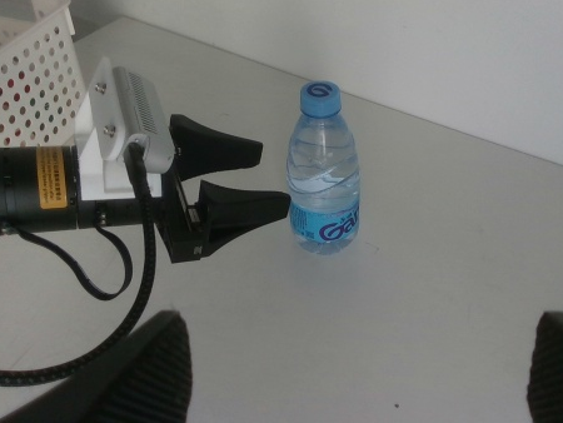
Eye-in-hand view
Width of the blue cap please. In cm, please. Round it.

3 cm.

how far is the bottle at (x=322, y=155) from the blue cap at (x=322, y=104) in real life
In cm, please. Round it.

4 cm.

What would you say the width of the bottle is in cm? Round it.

6 cm.

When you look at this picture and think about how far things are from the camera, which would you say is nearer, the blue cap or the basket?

The blue cap.

